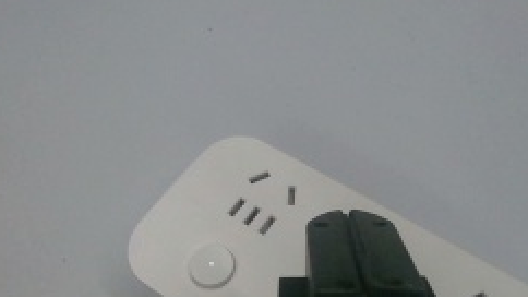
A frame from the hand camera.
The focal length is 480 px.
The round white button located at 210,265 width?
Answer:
1.5 cm
